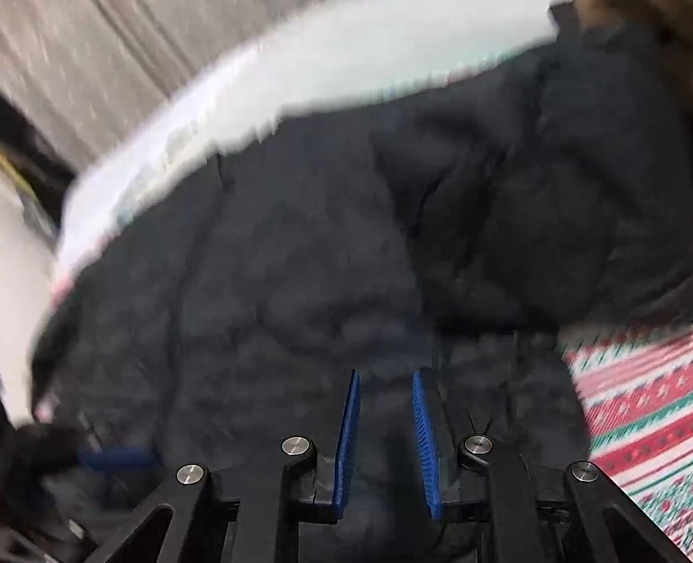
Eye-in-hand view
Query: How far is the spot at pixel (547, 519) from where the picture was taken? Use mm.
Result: 56
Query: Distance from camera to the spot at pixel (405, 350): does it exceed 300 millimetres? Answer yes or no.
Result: no
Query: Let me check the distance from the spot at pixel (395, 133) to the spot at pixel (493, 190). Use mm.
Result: 72
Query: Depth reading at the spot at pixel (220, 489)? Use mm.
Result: 67
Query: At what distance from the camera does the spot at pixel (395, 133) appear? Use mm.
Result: 211
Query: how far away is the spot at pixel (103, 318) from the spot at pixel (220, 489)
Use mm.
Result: 436
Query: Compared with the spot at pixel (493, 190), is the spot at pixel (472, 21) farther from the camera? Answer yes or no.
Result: yes
